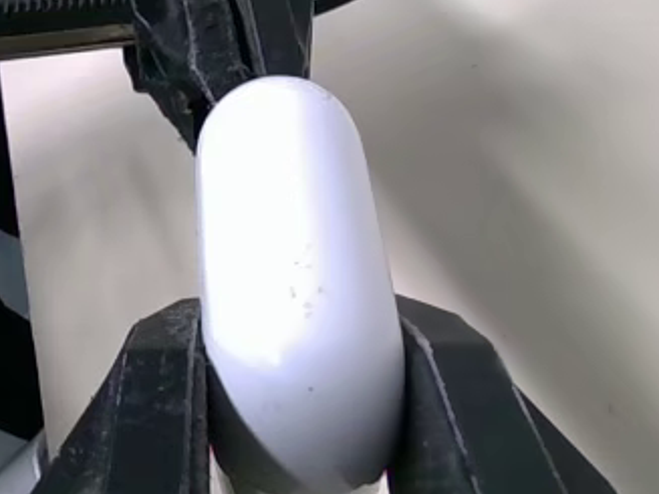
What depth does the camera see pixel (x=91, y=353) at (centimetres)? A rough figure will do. 29 cm
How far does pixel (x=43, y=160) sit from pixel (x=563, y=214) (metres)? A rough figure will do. 0.25 m
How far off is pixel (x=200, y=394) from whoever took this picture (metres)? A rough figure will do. 0.07 m
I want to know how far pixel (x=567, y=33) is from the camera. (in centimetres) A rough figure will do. 28 cm
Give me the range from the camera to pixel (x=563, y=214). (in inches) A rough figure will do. 9 in
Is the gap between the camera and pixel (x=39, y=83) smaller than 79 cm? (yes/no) Yes
